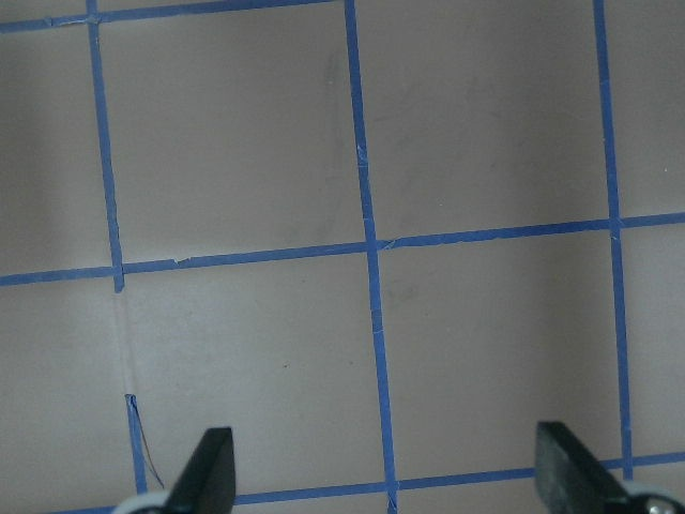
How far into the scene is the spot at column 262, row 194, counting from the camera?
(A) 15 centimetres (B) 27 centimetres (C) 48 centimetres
C
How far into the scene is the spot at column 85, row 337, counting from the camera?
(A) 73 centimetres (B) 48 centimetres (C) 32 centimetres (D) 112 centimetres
B
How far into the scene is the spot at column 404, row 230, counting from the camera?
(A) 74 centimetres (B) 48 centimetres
B
